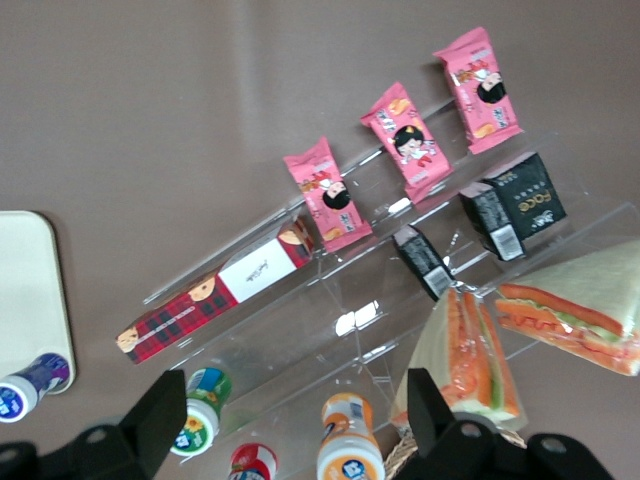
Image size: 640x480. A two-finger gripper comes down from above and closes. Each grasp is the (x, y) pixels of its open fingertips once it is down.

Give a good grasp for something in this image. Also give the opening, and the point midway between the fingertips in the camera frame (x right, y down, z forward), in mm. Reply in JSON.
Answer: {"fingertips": [[380, 163], [430, 128]], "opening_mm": 69, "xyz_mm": [95, -110, 448]}

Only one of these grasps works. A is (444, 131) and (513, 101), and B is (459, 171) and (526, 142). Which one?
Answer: A

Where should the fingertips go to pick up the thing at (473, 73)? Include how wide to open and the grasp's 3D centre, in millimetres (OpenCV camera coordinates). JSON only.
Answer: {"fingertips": [[437, 117], [508, 82]], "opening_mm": 87, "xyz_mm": [169, -160, 436]}

